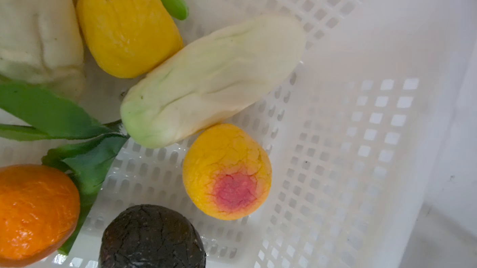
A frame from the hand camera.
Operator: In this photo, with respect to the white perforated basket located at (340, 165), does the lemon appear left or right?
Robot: Left
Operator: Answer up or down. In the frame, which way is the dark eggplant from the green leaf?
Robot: Down
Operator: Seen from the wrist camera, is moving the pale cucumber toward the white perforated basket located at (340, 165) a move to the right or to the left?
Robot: Right
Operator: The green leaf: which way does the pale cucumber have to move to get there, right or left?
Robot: Left
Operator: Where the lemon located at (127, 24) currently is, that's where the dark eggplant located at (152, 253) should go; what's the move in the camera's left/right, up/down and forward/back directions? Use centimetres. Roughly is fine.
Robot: 1 cm to the left, 12 cm up, 2 cm back
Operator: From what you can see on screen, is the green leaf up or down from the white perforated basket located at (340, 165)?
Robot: Up
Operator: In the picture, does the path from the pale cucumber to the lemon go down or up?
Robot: Up
